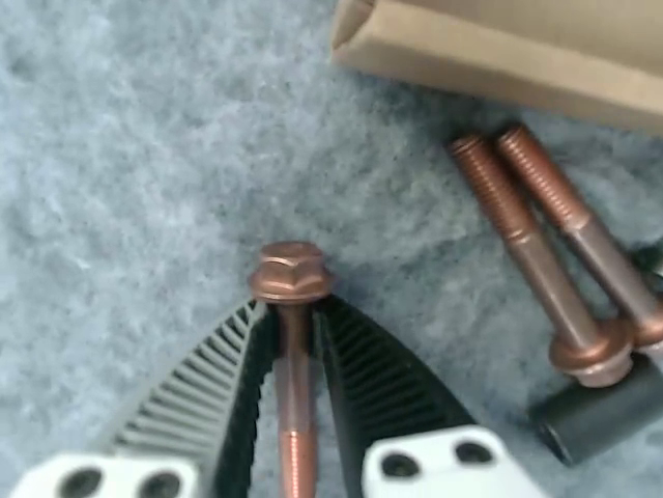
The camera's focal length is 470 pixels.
Which is more close to camera, the spot at x=144, y=30 or the spot at x=442, y=404? Return JSON.
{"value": "spot at x=442, y=404"}
How far is the spot at x=641, y=352 from where the picture was taken in centimeters? Return JSON.
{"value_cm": 13}
How far is the spot at x=309, y=415 to the spot at x=329, y=160 in centimeters? Return JSON.
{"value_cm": 7}
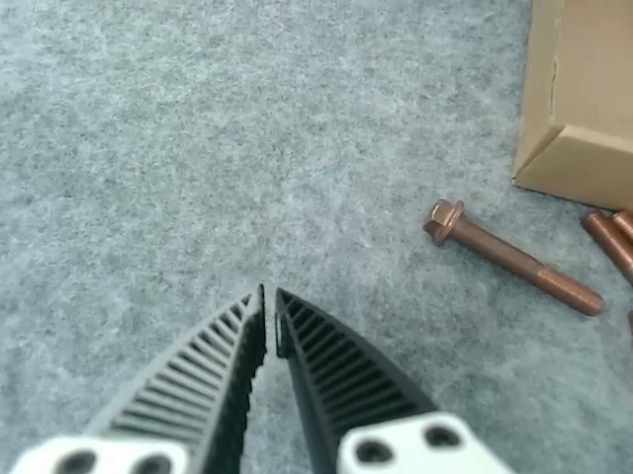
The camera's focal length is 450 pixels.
Which is more close to camera, the spot at x=258, y=322 or the spot at x=493, y=87? Return JSON.
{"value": "spot at x=258, y=322"}
How far is the spot at x=554, y=52 from where the picture was taken in centimeters? Return JSON.
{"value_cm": 18}
How far is the spot at x=436, y=87 to the spot at x=554, y=52 in centimeters? Return JSON.
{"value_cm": 5}
